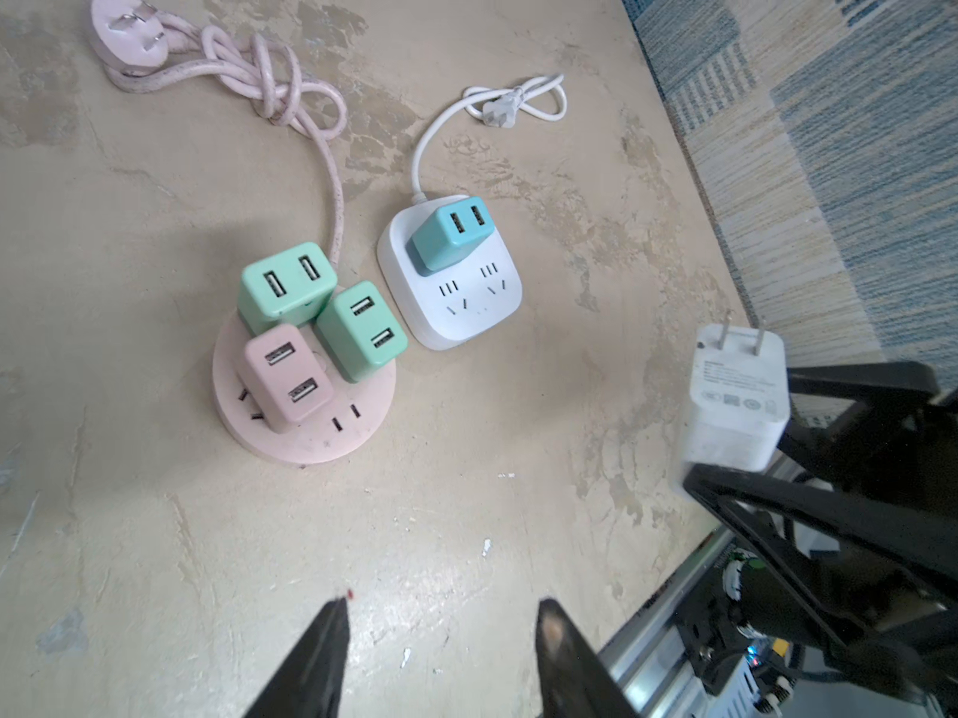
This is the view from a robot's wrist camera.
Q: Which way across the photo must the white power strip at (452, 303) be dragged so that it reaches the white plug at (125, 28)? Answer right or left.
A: left
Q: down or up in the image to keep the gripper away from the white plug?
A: down
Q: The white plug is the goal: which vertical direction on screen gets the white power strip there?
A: up
